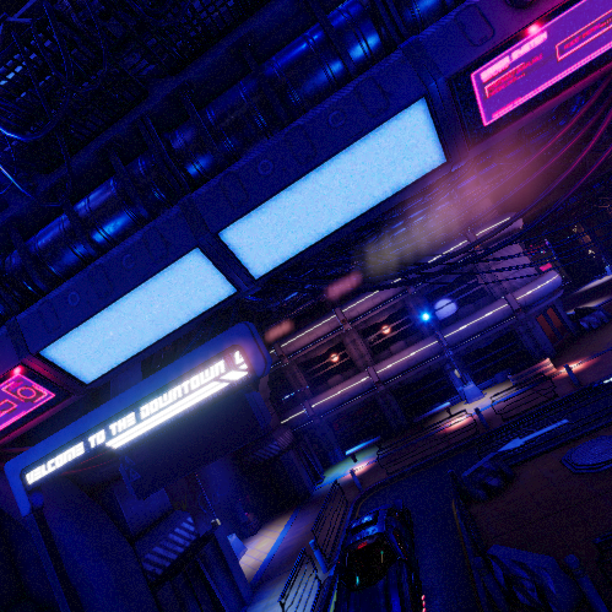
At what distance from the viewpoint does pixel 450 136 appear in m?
7.37

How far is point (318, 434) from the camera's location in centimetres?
2754

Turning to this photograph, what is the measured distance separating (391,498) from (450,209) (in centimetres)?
1393

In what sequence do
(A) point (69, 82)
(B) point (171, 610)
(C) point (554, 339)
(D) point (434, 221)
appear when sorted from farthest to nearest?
(C) point (554, 339) → (D) point (434, 221) → (B) point (171, 610) → (A) point (69, 82)

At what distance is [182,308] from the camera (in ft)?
28.6

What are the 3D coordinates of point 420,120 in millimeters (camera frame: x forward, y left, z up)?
(7195, -2077, 3371)

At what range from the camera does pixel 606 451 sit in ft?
37.1

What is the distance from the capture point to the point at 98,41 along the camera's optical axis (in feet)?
53.5

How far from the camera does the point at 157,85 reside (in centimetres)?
799

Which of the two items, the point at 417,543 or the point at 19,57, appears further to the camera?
the point at 19,57

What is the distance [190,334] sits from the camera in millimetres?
22207

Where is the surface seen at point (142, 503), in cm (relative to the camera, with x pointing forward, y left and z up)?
(1321, 553, -669)

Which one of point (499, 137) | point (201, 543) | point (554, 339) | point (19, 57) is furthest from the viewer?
point (554, 339)

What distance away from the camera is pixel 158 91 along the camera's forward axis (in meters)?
7.98

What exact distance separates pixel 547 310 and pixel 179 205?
26.3 m

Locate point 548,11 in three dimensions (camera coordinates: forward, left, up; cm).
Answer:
(643, -394, 477)

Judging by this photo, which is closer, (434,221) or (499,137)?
(499,137)

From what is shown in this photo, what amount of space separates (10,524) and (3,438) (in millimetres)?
2935

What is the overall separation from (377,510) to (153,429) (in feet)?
28.5

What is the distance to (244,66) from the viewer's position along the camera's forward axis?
8372 millimetres

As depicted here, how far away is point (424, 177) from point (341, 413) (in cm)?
2238

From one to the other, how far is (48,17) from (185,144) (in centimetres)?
280
